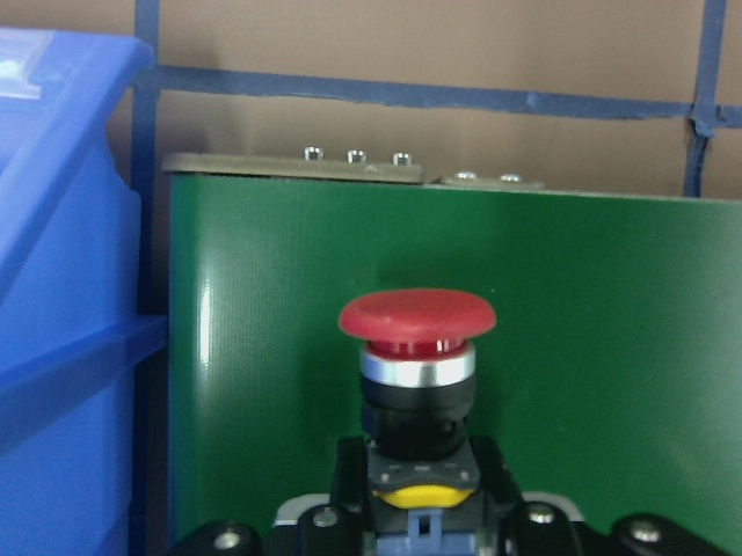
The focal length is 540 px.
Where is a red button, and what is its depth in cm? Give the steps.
Location: (406, 323)
Opposite edges: (340, 326), (495, 319)
Apparent size = sqrt((495 - 340)^2 + (326 - 319)^2) = 155 px
True size: about 4.1 cm
Depth = focal length * true size / apparent size = 540 * 4.1 / 155 = 14.3 cm
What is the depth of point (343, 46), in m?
0.23
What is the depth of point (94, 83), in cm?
16.3
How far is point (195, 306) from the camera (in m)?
0.17
